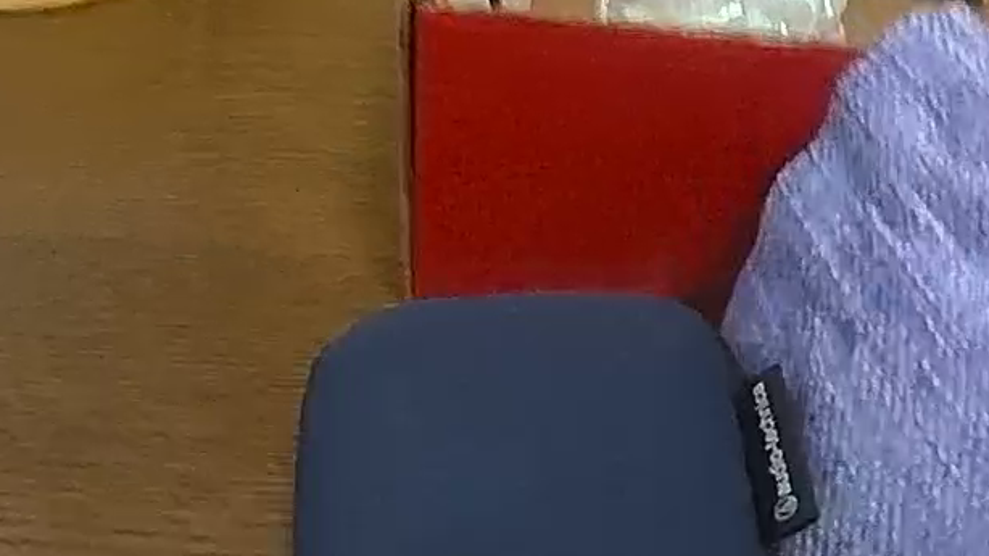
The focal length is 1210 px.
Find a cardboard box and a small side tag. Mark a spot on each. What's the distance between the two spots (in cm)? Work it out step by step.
Cardboard box: pixel (572, 155), depth: about 21.8 cm
Small side tag: pixel (796, 505), depth: about 17.1 cm
Gap in the image plane: about 6.6 cm
Depth gap = 21.8 - 17.1 = 4.7 cm
Straight-line distance = sqrt(gap in the image plane^2 + depth gap^2) = sqrt(6.6^2 + 4.7^2) = 8.1 cm
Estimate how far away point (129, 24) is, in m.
0.358
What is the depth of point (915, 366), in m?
0.164
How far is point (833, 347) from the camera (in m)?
0.177
